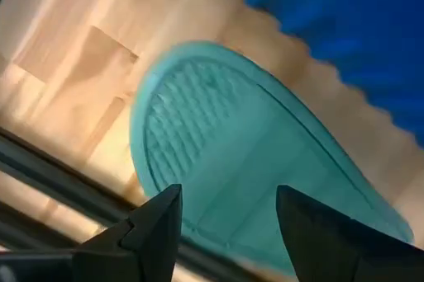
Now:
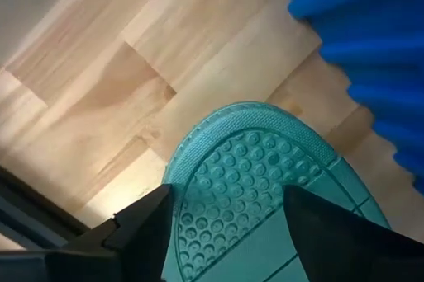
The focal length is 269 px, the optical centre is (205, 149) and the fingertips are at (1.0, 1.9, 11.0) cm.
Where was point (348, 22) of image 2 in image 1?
out of view
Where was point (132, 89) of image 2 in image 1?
[105, 60]
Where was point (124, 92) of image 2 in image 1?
[99, 64]
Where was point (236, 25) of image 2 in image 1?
[172, 0]
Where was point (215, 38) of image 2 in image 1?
[159, 10]
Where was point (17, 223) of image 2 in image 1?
[43, 177]
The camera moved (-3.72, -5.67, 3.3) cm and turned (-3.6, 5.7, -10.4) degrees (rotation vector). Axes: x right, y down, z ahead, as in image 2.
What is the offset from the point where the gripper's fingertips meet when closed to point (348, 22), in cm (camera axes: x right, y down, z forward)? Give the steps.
In image 1: out of view, so can't triangulate
Depth ≈ 12.3 cm
Right of the camera = (x - centre x) · depth / focal length = (348 - 205) · 12.3 / 269 = 6.5 cm
Down from the camera = (y - centre y) · depth / focal length = (22 - 149) · 12.3 / 269 = -5.8 cm
Offset = (right, down, depth) - fingertips = (6.5, -5.8, 12.3) - (1.0, 1.9, 11.0) = (5.5, -7.7, 1.3) cm
Between the fingers? no
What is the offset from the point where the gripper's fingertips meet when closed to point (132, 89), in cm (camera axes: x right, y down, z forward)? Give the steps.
In image 1: (105, 60)
Lens distortion: small
Corrected for the turn = (105, 60) rotated by (3.6, -5.7, 10.4) degrees = (91, 16)
Shift in y = 16 - 89 = -73 px
Pixels from centre = 16 - 149 = -133 px
Depth = (focal length · move down - pixels from centre · move ahead) / shift = (269 · (-5.67) - (-133) · 3.3) / (-73) = (-1525.23 - (-438.9)) / (-73) = -1086.33 / (-73) = 14.9 cm
Right of the camera = (x - centre x) · depth / focal length = (132 - 205) · 14.9 / 269 = -4.0 cm
Down from the camera = (y - centre y) · depth / focal length = (89 - 149) · 14.9 / 269 = -3.3 cm
Offset = (right, down, depth) - fingertips = (-4.0, -3.3, 14.9) - (1.0, 1.9, 11.0) = (-5.0, -5.2, 3.9) cm
Between the fingers? no
